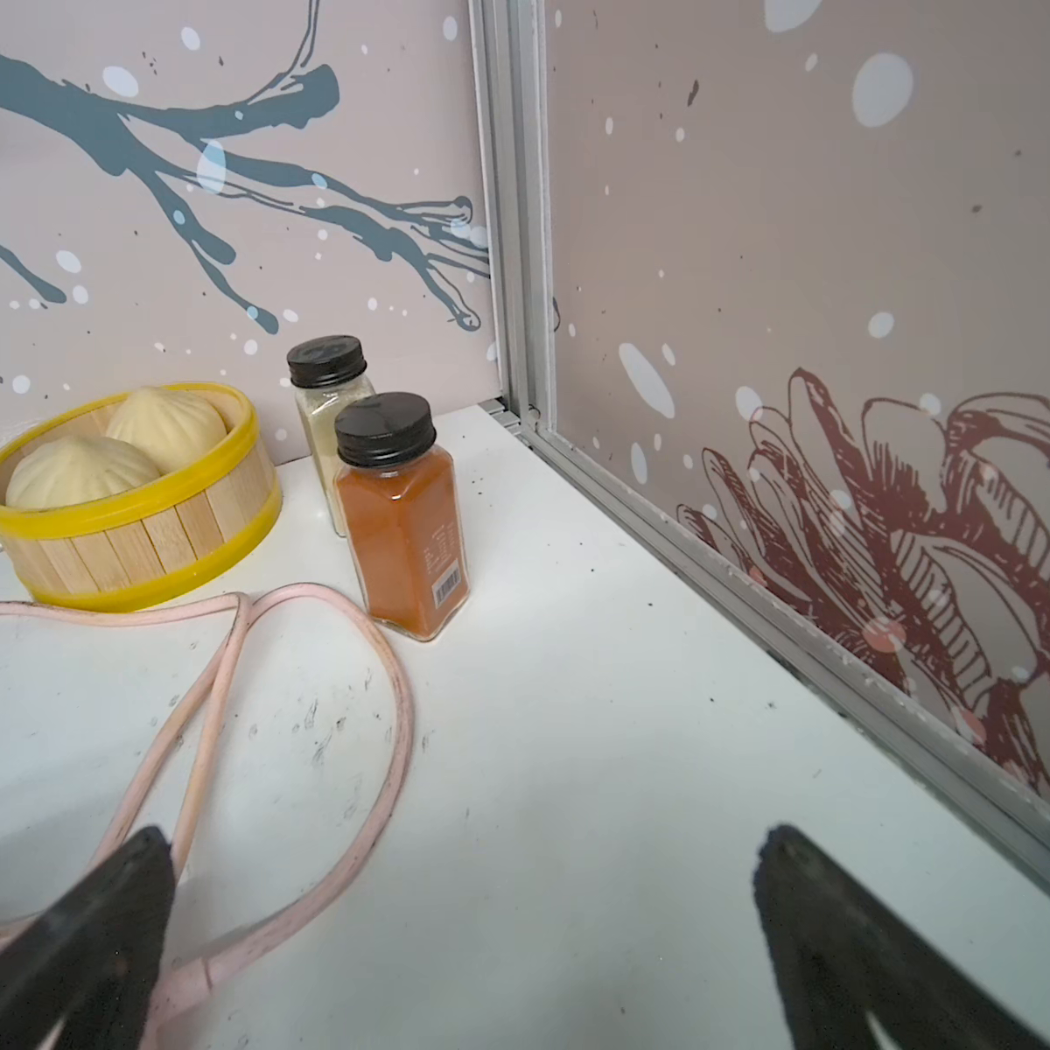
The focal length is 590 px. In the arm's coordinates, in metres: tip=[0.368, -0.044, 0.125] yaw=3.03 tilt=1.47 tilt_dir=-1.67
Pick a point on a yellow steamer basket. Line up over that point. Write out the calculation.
Yellow steamer basket: pixel (127, 536)
Going straight down, the gripper lands: below the image
Gap right in the image ≈ -0.187 m
Gap up in the image ≈ 0.205 m
Image right, in the arm's axes = (cos(yaw), sin(yaw)) = (cos(3.03), sin(3.03)) = (-0.994, 0.111)
Image up, in the arm's axes = (-sin(yaw), cos(yaw)) = (-0.111, -0.994)
Move = gap right × image right + gap up × image up = -0.187 × (-0.994, 0.111) + 0.205 × (-0.111, -0.994) = (0.163, -0.225) m
Goal = tip + move = (0.368, -0.044) + (0.163, -0.225) = (0.531, -0.269) m
Distance to move = √(0.163² + (-0.225)²) = 0.278 m
Lined up to begin with (within 0.02 m)? 0.278 ≥ 0.02, so no
